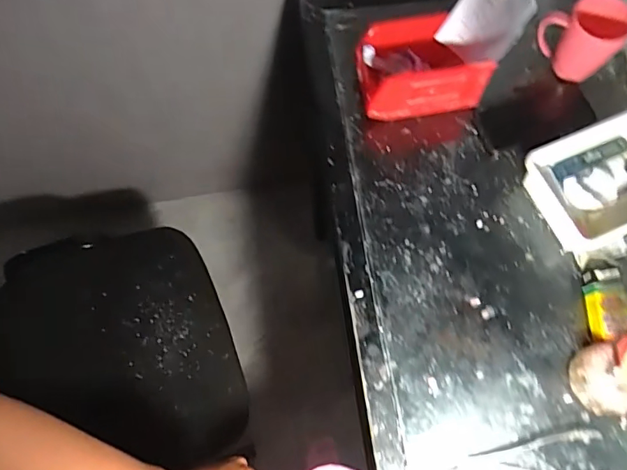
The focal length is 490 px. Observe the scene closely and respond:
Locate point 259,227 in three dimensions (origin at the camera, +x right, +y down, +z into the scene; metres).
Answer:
(-0.155, -0.019, 1.415)

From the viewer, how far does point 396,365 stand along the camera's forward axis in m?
0.59

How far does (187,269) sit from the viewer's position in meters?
0.94

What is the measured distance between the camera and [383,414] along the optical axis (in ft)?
1.86

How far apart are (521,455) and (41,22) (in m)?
1.04

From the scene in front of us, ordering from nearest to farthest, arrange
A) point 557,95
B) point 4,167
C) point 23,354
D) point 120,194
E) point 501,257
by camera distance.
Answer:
point 501,257 < point 557,95 < point 23,354 < point 4,167 < point 120,194

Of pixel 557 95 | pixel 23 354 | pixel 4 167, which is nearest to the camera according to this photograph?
pixel 557 95

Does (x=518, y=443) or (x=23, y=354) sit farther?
(x=23, y=354)

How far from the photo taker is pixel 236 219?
1.42 meters

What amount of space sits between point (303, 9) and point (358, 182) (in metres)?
0.29

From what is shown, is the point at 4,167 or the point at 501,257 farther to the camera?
the point at 4,167

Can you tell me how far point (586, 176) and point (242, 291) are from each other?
0.94 m

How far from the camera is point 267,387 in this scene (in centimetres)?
123.5

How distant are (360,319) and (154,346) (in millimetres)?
469

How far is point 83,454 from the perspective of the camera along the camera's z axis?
1.400ft

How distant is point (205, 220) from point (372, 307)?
0.88 metres

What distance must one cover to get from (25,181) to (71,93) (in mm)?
326

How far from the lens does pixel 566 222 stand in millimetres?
634

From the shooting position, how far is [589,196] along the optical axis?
2.100 feet

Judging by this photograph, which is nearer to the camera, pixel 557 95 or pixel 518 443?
pixel 518 443

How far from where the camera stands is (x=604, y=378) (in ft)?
1.75

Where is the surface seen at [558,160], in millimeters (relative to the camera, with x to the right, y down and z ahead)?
(331, -100, 656)

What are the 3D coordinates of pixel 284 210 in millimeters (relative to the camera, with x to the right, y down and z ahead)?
(-80, -68, 1365)
